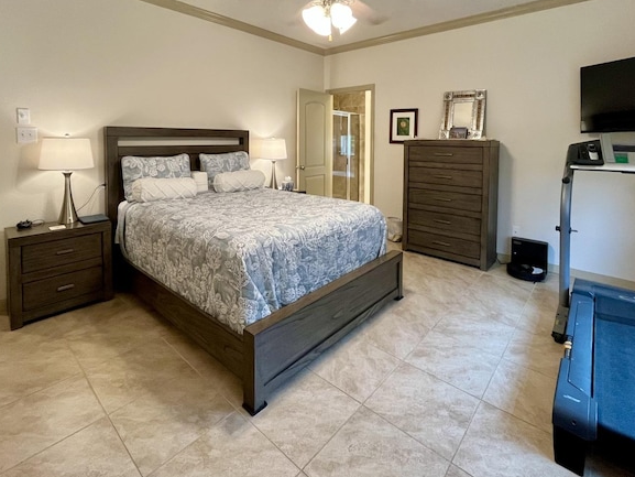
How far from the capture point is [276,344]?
2.05m

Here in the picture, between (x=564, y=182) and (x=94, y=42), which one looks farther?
(x=94, y=42)

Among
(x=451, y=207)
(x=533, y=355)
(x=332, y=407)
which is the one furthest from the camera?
(x=451, y=207)

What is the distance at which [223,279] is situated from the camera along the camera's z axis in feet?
6.86

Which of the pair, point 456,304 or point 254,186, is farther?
point 254,186

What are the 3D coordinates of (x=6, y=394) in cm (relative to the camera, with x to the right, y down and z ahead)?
(-167, 84, 209)

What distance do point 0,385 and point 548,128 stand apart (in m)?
4.84

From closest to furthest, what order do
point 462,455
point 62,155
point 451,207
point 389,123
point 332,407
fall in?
1. point 462,455
2. point 332,407
3. point 62,155
4. point 451,207
5. point 389,123

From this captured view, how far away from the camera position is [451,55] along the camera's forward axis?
14.4ft

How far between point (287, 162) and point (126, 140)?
2.23 m

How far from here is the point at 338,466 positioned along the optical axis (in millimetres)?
1657

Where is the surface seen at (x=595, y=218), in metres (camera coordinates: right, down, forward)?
(2.68, -0.19, 3.64)

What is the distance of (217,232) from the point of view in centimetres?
225

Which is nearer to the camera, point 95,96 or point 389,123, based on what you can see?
point 95,96

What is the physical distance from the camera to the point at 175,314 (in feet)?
8.59

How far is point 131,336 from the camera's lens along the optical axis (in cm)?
272

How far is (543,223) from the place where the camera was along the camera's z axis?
4.01 meters

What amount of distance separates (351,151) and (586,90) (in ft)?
13.8

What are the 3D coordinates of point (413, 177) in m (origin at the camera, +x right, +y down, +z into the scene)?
(1.13, -0.72, 4.48)

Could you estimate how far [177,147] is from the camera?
3992 millimetres

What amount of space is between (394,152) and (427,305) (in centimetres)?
262

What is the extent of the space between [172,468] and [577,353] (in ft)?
6.73

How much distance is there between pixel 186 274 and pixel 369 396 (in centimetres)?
131
